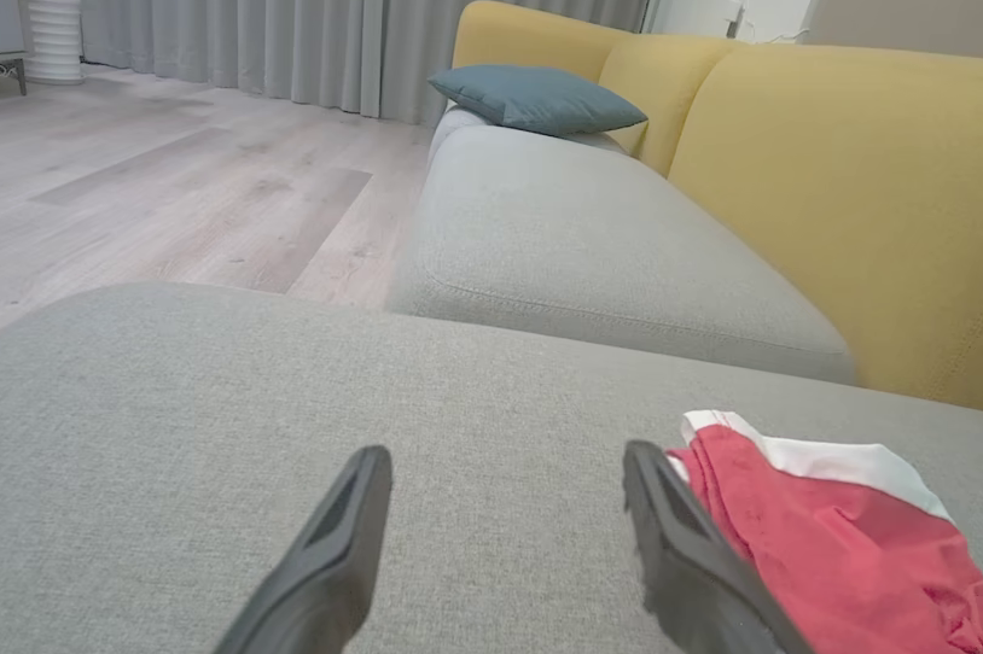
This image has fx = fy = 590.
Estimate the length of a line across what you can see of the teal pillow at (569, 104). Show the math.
Physical size: about 66.1 cm
Edges: (429, 81), (647, 117)
Size in the image = sqrt((647 - 429)^2 + (117 - 81)^2) = 221 px
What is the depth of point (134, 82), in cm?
300.3
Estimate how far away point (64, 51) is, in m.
2.55
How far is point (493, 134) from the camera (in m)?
1.36
